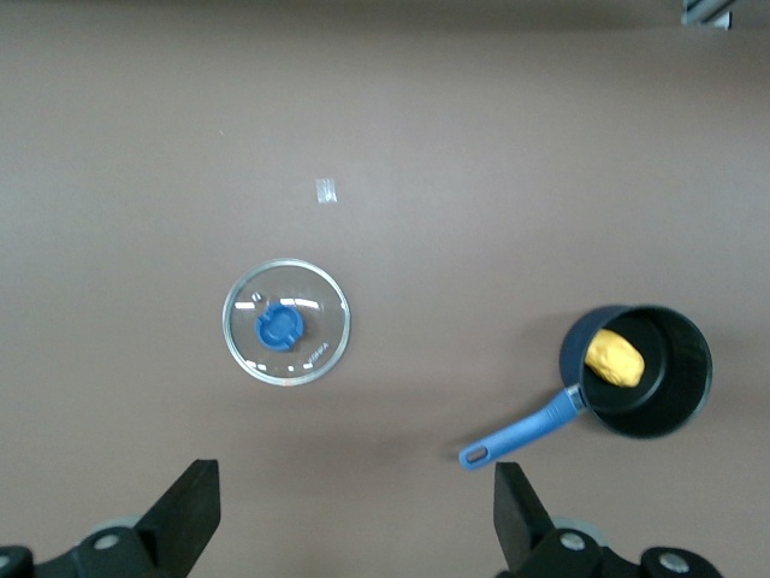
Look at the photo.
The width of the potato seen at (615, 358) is 8 cm.
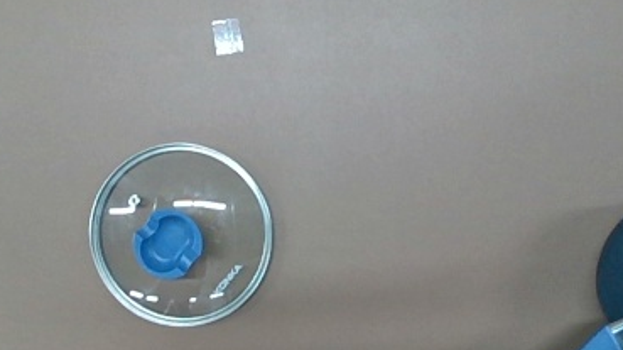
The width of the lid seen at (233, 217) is 17 cm.
